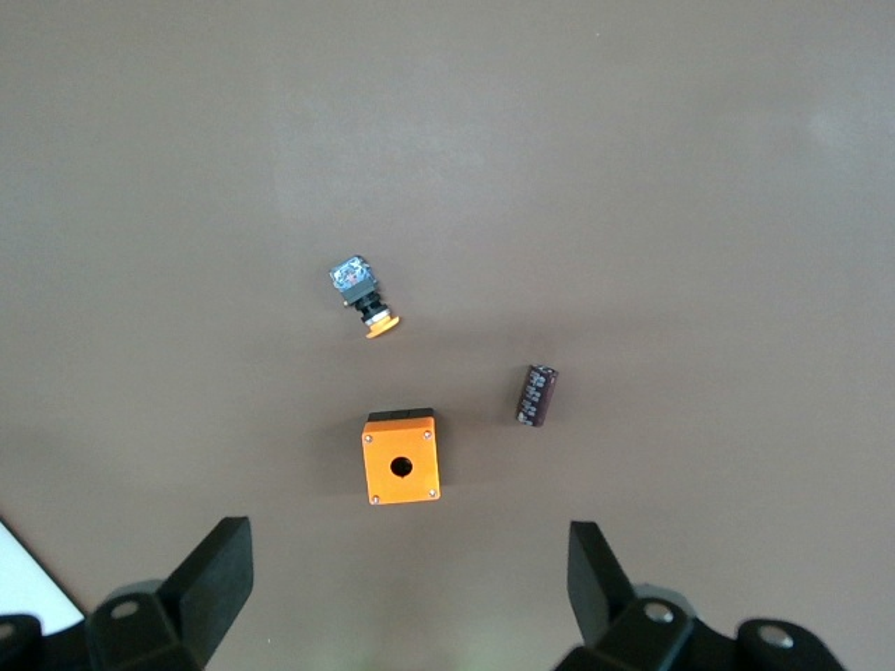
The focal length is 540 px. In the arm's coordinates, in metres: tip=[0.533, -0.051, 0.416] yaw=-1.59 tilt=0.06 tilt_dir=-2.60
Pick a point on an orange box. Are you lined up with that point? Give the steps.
Orange box: at (402, 459)
Spot straight below the gripper: (425, 330)
Offset right in the picture ≈ -0.025 m
Offset up in the picture ≈ -0.126 m
Picture right, in the arm's axes = (cos(yaw), sin(yaw)) = (cos(-1.59), sin(-1.59)) = (-0.019, -1.000)
Picture up, in the arm's axes = (-sin(yaw), cos(yaw)) = (1.000, -0.019)
Move = offset right × picture right + offset up × picture up = -0.025 × (-0.019, -1.000) + (-0.126) × (1.000, -0.019) = (-0.126, 0.027) m
Goal = tip + move = (0.533, -0.051) + (-0.126, 0.027) = (0.407, -0.024) m
Distance to move = √((-0.126)² + 0.027²) = 0.129 m
Lined up (within 0.02 m)? 0.129 ≥ 0.02, so no
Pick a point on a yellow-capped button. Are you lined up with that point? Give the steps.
Yellow-capped button: at (365, 298)
Spot straight below the gripper: (425, 330)
Offset right in the picture ≈ -0.058 m
Offset up in the picture ≈ 0.036 m
Picture right, in the arm's axes = (cos(yaw), sin(yaw)) = (cos(-1.59), sin(-1.59)) = (-0.019, -1.000)
Picture up, in the arm's axes = (-sin(yaw), cos(yaw)) = (1.000, -0.019)
Move = offset right × picture right + offset up × picture up = -0.058 × (-0.019, -1.000) + 0.036 × (1.000, -0.019) = (0.037, 0.057) m
Goal = tip + move = (0.533, -0.051) + (0.037, 0.057) = (0.570, 0.006) m
Distance to move = √(0.037² + 0.057²) = 0.068 m
Lined up (within 0.02 m)? 0.068 ≥ 0.02, so no
